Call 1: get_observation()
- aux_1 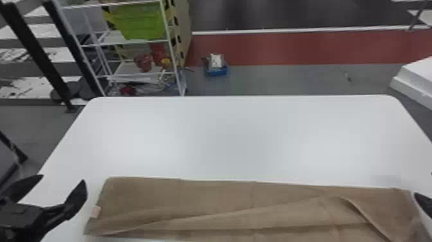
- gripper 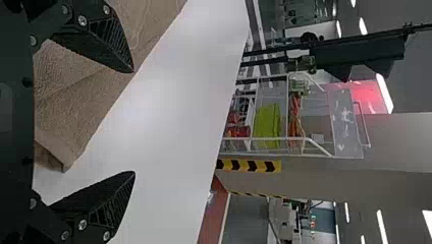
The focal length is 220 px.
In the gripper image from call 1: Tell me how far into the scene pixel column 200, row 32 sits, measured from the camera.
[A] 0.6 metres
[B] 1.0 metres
A
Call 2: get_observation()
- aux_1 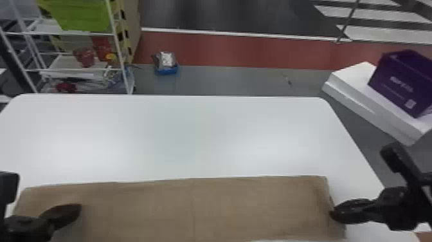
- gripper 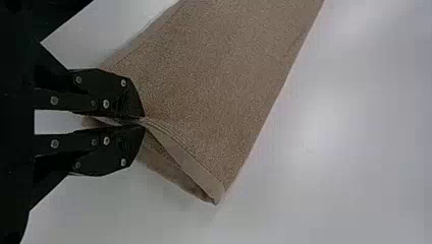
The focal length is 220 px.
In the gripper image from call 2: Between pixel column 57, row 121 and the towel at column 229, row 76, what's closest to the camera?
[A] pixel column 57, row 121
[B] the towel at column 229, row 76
A
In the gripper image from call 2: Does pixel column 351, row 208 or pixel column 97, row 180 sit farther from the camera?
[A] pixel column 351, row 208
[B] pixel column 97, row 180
A
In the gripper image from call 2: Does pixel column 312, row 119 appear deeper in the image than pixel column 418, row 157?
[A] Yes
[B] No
B
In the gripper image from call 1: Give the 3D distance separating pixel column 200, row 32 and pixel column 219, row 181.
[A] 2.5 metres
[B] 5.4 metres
A
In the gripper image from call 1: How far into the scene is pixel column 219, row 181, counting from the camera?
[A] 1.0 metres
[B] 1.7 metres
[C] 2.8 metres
C
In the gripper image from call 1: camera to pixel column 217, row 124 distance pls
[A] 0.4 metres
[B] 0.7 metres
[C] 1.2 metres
B
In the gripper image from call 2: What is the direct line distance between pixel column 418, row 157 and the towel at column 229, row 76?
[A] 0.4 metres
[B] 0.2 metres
A
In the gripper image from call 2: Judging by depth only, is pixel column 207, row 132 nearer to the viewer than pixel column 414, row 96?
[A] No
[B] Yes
B
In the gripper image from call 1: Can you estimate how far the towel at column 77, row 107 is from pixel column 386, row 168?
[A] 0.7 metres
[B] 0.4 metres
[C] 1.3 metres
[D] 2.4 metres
D
